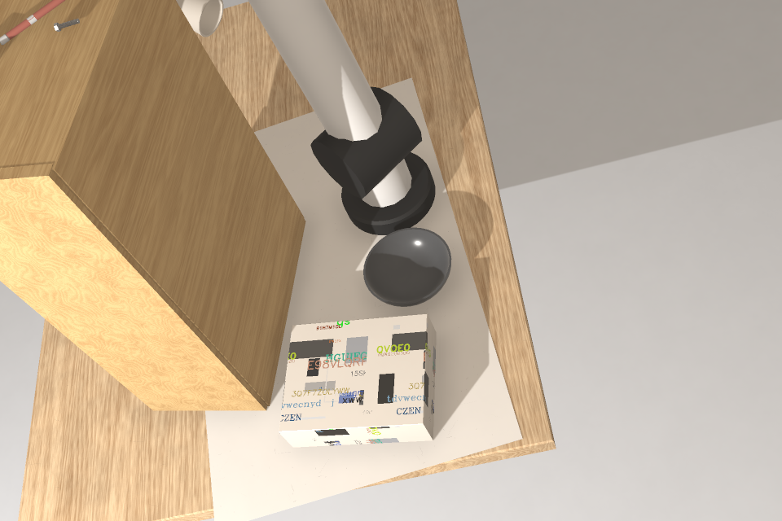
The bowl near (407, 267) appears at a camera distance of 1.32 meters.
The box near (360, 382) appears at a camera distance of 1.18 meters.
The spot at (344, 196) appears at a camera distance of 1.38 meters.
The spot at (764, 118) appears at a camera distance of 2.11 meters.
The spot at (114, 299) appears at a camera distance of 1.02 meters.
The spot at (344, 495) appears at a camera distance of 1.89 meters.
The Euclidean distance from the bowl near (407, 267) to the spot at (344, 495) measures 0.75 meters.
